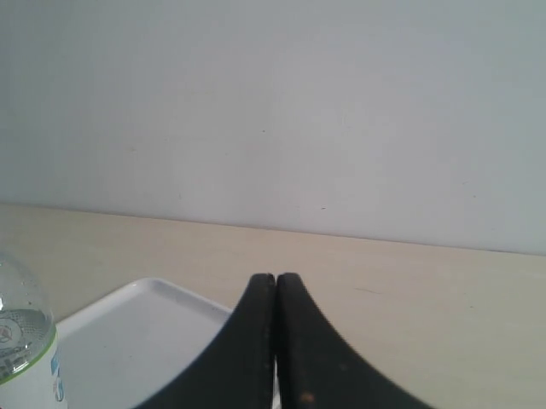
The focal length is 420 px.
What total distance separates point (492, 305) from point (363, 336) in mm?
164

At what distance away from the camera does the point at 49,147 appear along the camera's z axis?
77.5 centimetres

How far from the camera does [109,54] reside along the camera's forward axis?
2.186 ft

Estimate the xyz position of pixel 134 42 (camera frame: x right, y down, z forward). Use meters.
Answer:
(-0.209, -0.224, 0.646)

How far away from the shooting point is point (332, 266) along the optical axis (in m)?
0.577

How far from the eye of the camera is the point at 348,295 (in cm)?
51.2

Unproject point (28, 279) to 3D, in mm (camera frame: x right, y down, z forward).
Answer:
(-321, 121, 561)

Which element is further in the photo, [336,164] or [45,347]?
[336,164]

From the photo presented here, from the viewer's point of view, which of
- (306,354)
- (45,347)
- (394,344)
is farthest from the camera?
(394,344)

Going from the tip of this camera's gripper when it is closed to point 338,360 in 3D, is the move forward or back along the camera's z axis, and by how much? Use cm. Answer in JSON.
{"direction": "back", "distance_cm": 4.5}

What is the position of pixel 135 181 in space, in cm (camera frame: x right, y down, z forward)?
(-24.3, -1.3, 75.0)

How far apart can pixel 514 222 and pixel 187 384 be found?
62.9 cm

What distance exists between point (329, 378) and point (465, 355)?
41.2 cm

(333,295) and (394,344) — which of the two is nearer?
(394,344)

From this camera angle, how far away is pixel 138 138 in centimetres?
71.2

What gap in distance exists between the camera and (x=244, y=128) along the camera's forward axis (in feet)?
2.129

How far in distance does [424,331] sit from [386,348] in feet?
0.171

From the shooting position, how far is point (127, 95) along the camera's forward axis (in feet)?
2.253

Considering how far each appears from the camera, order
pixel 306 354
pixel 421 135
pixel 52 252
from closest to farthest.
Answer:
pixel 306 354, pixel 421 135, pixel 52 252

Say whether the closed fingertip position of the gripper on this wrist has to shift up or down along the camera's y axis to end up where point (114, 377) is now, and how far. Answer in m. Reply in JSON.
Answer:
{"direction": "down", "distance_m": 0.145}

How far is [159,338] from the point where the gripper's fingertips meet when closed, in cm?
37.1

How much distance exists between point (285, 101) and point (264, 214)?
19.3 cm

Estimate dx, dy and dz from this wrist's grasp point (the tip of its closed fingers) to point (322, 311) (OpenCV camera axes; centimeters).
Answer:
(5.8, 10.8, 36.6)

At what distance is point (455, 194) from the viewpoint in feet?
1.959

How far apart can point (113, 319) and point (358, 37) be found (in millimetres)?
459

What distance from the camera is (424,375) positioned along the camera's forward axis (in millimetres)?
393
